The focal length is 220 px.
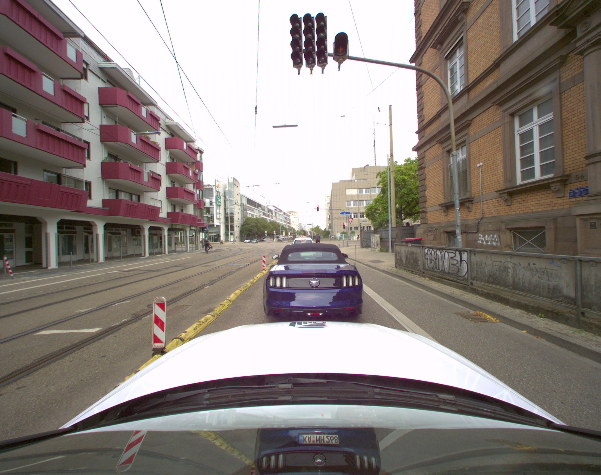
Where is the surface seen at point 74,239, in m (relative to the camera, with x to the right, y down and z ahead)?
(-18.79, 0.23, 18.36)

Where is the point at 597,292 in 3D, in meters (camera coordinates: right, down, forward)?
(4.01, 0.77, 3.08)

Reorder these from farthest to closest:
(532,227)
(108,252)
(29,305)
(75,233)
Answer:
(108,252) → (75,233) → (532,227) → (29,305)

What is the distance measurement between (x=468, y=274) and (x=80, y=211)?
1985 cm

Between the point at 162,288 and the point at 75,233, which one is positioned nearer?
the point at 162,288

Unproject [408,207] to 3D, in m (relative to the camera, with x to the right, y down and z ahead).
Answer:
(13.25, -3.67, 28.82)

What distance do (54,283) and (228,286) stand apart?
7.79m

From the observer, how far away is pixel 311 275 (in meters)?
3.66

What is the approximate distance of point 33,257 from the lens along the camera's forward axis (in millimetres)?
16483

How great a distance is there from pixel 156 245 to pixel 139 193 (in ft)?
34.0

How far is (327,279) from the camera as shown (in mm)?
3679

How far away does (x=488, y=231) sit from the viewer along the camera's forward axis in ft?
25.9

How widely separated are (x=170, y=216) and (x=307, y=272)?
2624 cm

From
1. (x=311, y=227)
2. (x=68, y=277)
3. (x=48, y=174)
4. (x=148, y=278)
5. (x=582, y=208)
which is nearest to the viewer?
(x=582, y=208)

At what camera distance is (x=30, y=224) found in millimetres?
16072

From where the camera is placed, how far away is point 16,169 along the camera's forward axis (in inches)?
470

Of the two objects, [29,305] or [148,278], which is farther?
[148,278]

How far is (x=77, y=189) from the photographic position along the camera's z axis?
1344cm

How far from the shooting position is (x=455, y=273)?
589 cm

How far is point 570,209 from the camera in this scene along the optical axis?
17.1 ft

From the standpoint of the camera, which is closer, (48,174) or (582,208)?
(582,208)

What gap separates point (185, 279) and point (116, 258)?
17.3 metres

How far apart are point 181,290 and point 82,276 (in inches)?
309
